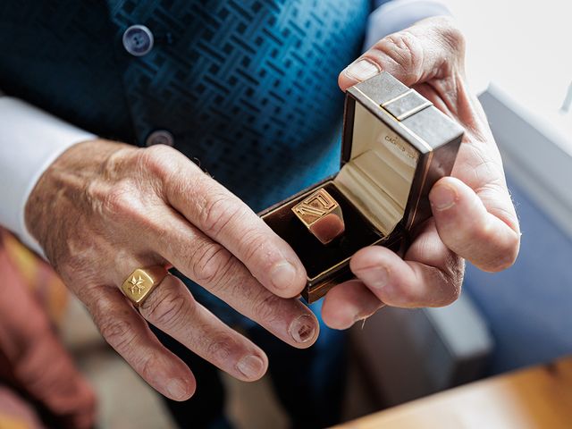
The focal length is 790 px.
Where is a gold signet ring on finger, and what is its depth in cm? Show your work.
Pixel: (143, 283)
Edges: (126, 296), (164, 266)
Size in the image = sqrt((164 - 126)^2 + (296 - 266)^2) = 48 px
True size: about 1.6 cm
Distance = focal length * true size / size in the image = 790 * 1.6 / 48 = 26.3 cm
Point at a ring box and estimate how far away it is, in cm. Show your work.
Pixel: (374, 179)
Edges: (303, 297), (424, 98)
Size in the image = sqrt((424 - 303)^2 + (297 - 98)^2) = 233 px
True size: about 7.4 cm
Distance = focal length * true size / size in the image = 790 * 7.4 / 233 = 25.1 cm
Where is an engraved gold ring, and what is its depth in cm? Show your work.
Pixel: (321, 215)
Edges: (307, 197), (336, 237)
Size in the image = sqrt((336 - 307)^2 + (237 - 197)^2) = 49 px
True size: about 1.6 cm
Distance = focal length * true size / size in the image = 790 * 1.6 / 49 = 25.8 cm
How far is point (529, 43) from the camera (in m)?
0.344
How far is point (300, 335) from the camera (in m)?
0.248
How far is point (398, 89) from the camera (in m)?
0.238
